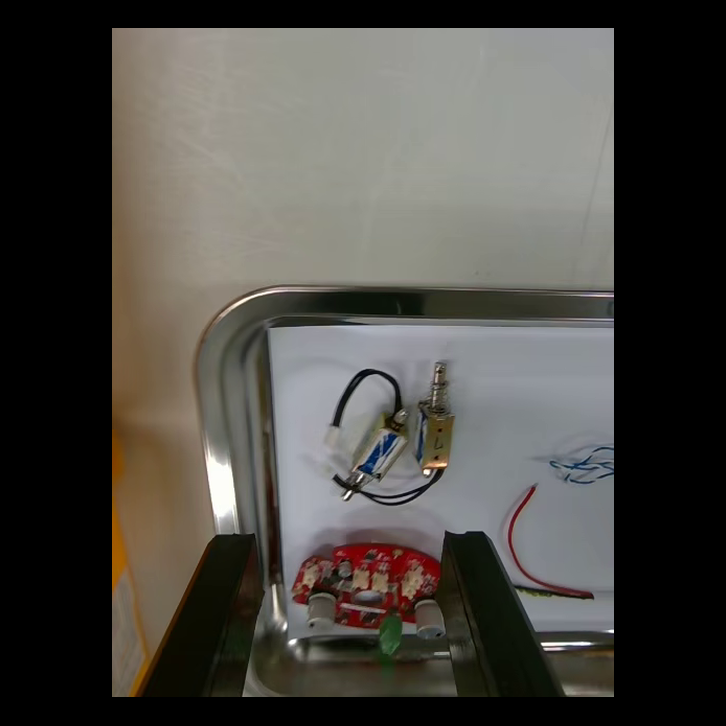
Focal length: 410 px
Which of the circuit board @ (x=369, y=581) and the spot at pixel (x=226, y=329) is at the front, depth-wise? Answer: That would be the spot at pixel (x=226, y=329).
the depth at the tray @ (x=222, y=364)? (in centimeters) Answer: Around 16.2 cm.
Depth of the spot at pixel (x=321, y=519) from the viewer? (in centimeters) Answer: Approximately 22.7 cm.
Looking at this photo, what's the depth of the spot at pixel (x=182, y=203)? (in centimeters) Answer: Approximately 16.9 cm.
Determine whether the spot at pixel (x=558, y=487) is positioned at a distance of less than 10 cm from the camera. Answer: no
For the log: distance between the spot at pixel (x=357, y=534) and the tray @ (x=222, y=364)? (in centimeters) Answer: approx 13.2 cm
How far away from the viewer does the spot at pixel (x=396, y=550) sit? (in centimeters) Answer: Roughly 21.6 cm from the viewpoint.
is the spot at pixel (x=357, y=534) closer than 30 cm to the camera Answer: yes
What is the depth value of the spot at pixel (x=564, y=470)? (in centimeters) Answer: 22.1 cm, roughly.
